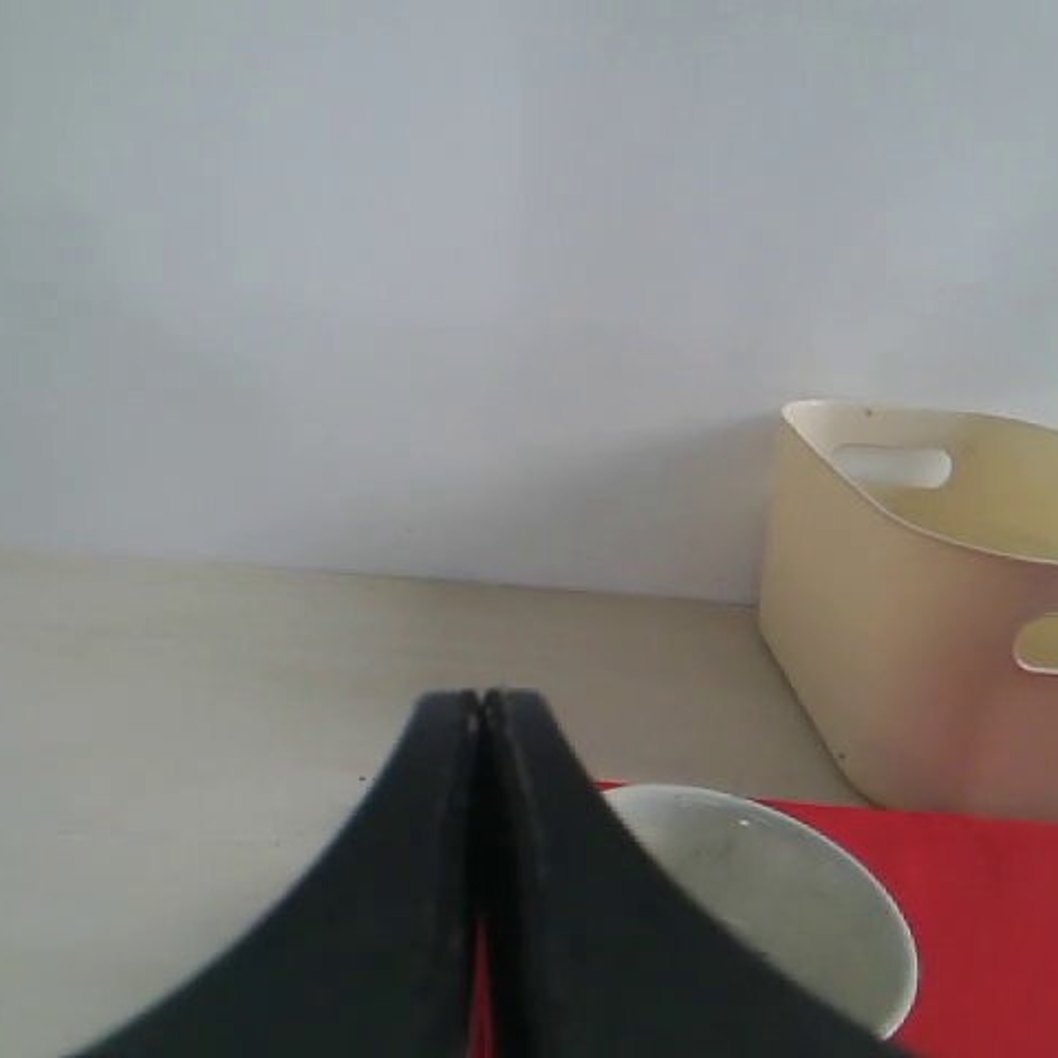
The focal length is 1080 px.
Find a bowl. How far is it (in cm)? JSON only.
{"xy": [768, 918], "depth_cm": 37.4}
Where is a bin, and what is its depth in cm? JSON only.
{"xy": [977, 607], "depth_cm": 46.5}
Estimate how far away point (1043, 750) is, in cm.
49.4
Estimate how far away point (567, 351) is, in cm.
66.3
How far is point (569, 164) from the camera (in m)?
0.617
